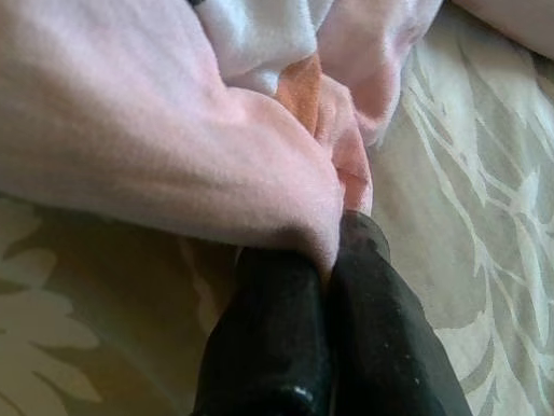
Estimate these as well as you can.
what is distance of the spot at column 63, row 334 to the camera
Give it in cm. Around 9.3 cm.
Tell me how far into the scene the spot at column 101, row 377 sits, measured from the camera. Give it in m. Estimated at 0.093 m.
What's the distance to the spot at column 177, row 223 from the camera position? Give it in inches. About 2.5 in from the camera.
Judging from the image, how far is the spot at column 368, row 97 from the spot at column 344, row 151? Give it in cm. I'd say 1.7 cm.
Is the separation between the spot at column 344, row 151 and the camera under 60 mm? No
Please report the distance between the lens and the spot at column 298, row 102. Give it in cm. That's 9.3 cm.
